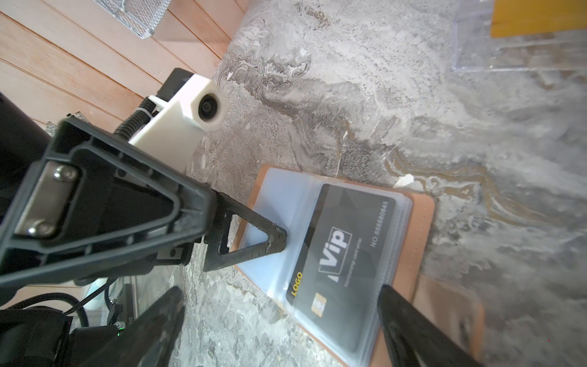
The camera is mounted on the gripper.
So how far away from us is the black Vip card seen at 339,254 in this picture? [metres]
0.136
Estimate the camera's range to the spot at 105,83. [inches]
17.3
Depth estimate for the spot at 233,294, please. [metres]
0.204
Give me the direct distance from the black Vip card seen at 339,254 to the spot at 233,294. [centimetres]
12.4
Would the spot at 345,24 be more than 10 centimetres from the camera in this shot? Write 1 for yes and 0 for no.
1
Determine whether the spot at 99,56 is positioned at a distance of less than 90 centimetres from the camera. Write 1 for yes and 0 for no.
1
